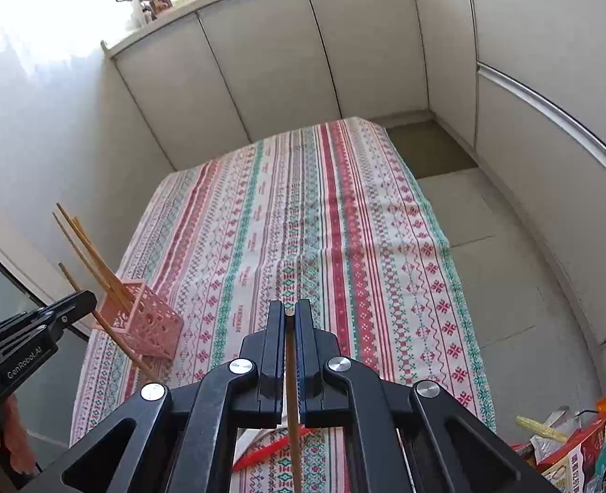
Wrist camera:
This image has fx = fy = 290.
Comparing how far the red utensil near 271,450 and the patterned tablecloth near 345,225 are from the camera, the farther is the patterned tablecloth.
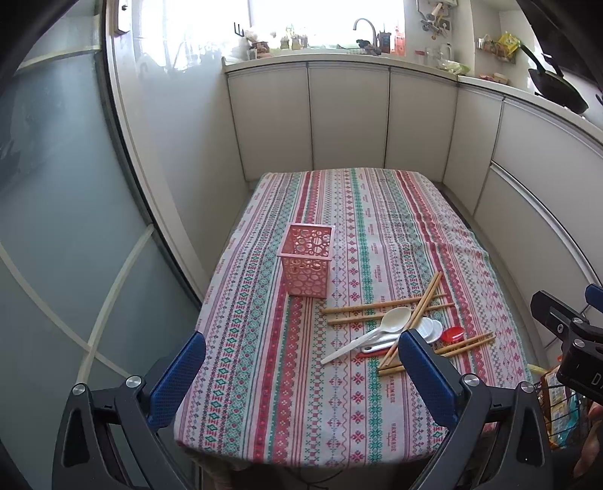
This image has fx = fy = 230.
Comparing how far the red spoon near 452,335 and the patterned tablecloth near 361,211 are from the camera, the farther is the patterned tablecloth.
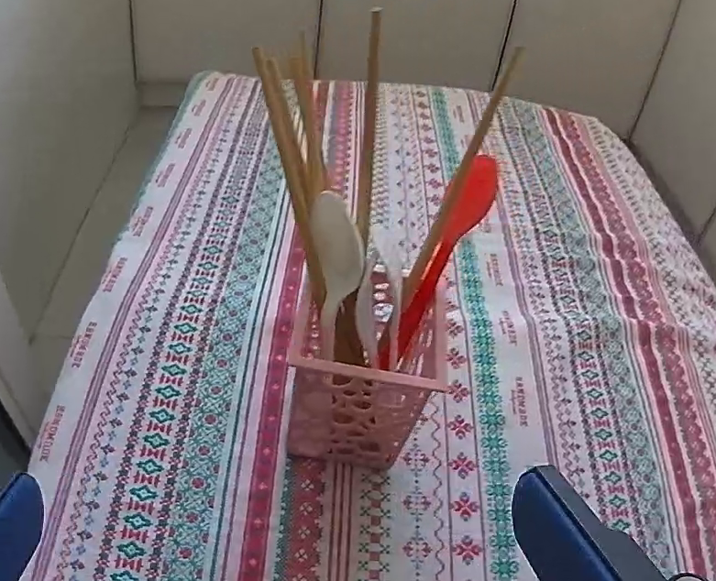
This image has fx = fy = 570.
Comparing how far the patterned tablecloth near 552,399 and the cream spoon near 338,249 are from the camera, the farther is the patterned tablecloth.
